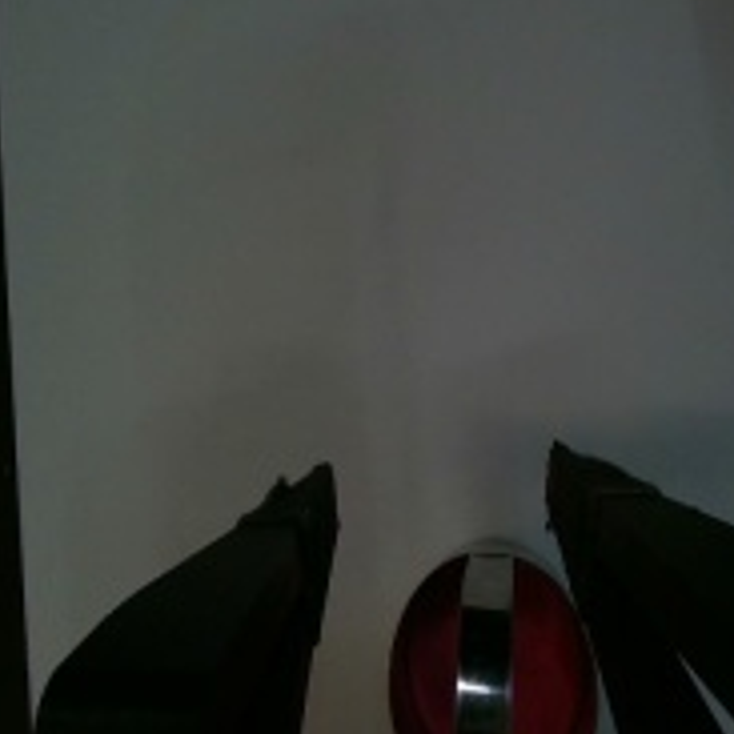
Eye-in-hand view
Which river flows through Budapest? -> The Danube
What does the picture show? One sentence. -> Two dark gripper fingers reach over a pale surface, with a round red object crossed by a shiny metallic strip near the right finger.
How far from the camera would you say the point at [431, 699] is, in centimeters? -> 19 centimeters
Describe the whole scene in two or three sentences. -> A dimly lit, pale, mostly empty surface fills most of the view. Two black gripper fingers come in from the bottom left and bottom right. Between them, closer to the right one, is a rounded red object with a shiny silvery band across it, partly cut off by the bottom edge.
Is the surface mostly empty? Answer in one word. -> Yes
